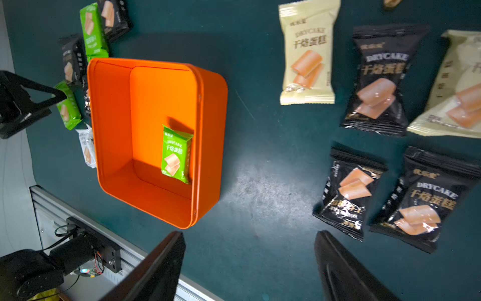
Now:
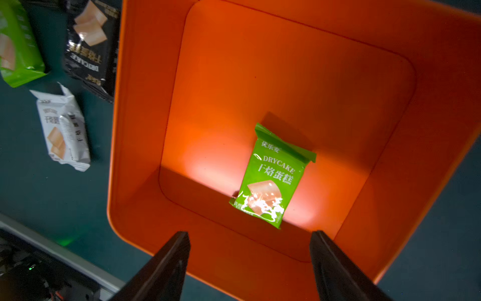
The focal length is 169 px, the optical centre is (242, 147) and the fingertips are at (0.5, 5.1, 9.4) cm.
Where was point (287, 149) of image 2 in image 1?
[175, 134]
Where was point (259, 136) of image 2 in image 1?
[164, 130]
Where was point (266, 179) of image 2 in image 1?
[171, 153]
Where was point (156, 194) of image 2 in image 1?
[131, 175]
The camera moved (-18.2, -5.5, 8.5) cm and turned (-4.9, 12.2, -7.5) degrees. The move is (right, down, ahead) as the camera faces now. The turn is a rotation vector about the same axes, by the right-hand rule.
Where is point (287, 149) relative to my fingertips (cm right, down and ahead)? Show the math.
Match in image 1: (175, 134)
Lens distortion: small
With the camera's turn undone = (175, 134) rotated by (4.9, -12.2, 7.5) degrees = (131, 104)
Parallax in x = 131 - 287 = -156 px
Pixels from centre = 131 - 242 = -111 px
Depth = (focal length * move right - pixels from centre * move ahead) / parallax = (169 * (-18.2) - (-111) * 8.5) / (-156) = (-3075.8 - (-943.5)) / (-156) = -2132.3 / (-156) = 13.7 cm
Right of the camera = (x - centre x) * depth / focal length = (287 - 242) * 13.7 / 169 = 3.6 cm
Down from the camera = (y - centre y) * depth / focal length = (149 - 147) * 13.7 / 169 = 0.2 cm
Offset = (right, down, depth) - fingertips = (3.6, 0.2, 13.7) - (0.5, 5.1, 9.4) = (3.1, -4.9, 4.3) cm
Between the fingers? no
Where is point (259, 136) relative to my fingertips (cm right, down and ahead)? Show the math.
Match in image 1: (164, 130)
Lens distortion: small
With the camera's turn undone = (164, 130) rotated by (4.9, -12.2, 7.5) degrees = (118, 98)
Parallax in x = 118 - 259 = -141 px
Pixels from centre = 118 - 242 = -124 px
Depth = (focal length * move right - pixels from centre * move ahead) / parallax = (169 * (-18.2) - (-124) * 8.5) / (-141) = (-3075.8 - (-1054)) / (-141) = -2021.8 / (-141) = 14.3 cm
Right of the camera = (x - centre x) * depth / focal length = (259 - 242) * 14.3 / 169 = 1.4 cm
Down from the camera = (y - centre y) * depth / focal length = (136 - 147) * 14.3 / 169 = -0.9 cm
Offset = (right, down, depth) - fingertips = (1.4, -0.9, 14.3) - (0.5, 5.1, 9.4) = (0.9, -6.0, 4.9) cm
Between the fingers? no
